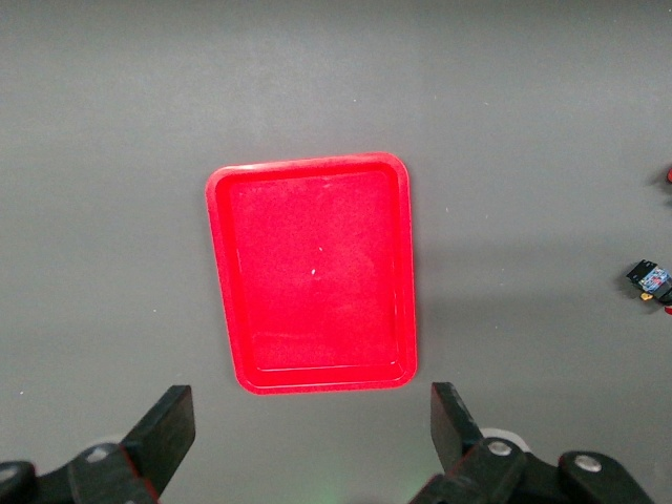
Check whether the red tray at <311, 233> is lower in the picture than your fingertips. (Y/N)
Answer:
N
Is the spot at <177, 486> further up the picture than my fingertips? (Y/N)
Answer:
N
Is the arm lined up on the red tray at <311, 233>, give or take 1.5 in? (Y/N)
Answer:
N
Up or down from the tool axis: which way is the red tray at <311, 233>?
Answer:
up
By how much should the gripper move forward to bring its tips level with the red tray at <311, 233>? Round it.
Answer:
41 cm
